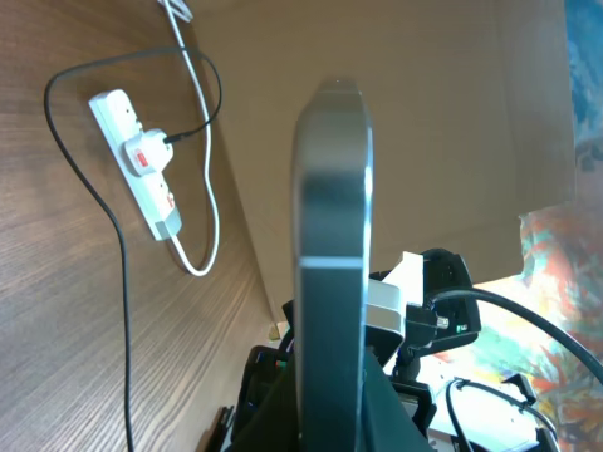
the surface at 569,211 camera range (meters)	2.406
line length the surface at 569,211 to the surface at 396,295 (meters)	2.784
measured depth of the surface at 396,295 (meters)	0.165
true distance the surface at 403,136 to the surface at 594,175 (meters)	2.135
the surface at 209,308 depth value (meters)	0.718
